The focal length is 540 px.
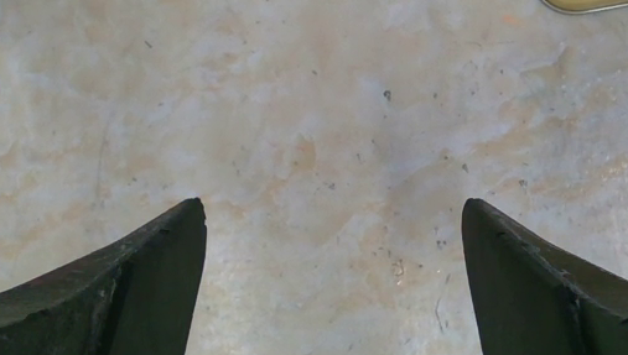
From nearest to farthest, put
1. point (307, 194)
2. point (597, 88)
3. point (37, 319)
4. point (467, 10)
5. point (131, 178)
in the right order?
point (37, 319), point (597, 88), point (467, 10), point (307, 194), point (131, 178)

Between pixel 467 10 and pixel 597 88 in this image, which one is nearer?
pixel 597 88

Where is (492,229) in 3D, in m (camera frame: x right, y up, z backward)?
(0.041, -0.012, -0.120)

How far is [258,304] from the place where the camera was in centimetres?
31.2

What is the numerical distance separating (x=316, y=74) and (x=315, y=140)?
0.122 feet

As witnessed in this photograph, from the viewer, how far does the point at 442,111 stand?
277mm

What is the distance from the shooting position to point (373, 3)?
289 millimetres

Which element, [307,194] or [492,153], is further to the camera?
[307,194]

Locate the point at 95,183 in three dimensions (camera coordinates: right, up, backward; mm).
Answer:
(-138, -3, -350)

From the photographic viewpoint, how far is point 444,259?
0.278 m

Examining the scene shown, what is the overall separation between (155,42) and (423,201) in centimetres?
19.2

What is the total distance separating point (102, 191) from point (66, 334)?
29.0 cm

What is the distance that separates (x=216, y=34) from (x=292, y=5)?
51 mm

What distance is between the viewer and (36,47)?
367 mm

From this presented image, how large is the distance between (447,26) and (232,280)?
187mm

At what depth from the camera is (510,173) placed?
266 mm

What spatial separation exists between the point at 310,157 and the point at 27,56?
21.6 cm

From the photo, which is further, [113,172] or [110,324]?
[113,172]

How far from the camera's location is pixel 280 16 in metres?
0.308

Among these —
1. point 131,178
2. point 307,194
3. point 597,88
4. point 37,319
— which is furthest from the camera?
point 131,178

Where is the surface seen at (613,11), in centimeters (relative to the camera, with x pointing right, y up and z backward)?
(14.8, 8.2, -24.9)

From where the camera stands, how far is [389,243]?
287 millimetres

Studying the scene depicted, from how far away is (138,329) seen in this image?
0.102m
